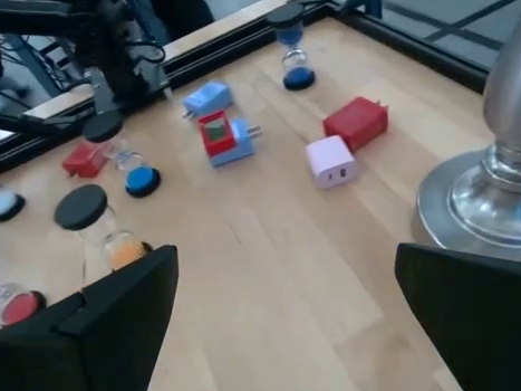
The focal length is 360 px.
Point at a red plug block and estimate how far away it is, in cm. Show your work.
Position in the image: (356, 123)
Endpoints: (339, 135), (383, 106)
Span in the image = sqrt((383 - 339)**2 + (135 - 106)**2) = 53 px
Real span ~ 5.9 cm
Depth = focal length * real span / span in the image = 360 * 5.9 / 53 = 40.1 cm
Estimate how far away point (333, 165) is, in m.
0.355
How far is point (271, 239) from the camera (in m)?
0.350
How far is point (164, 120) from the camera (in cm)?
54.5
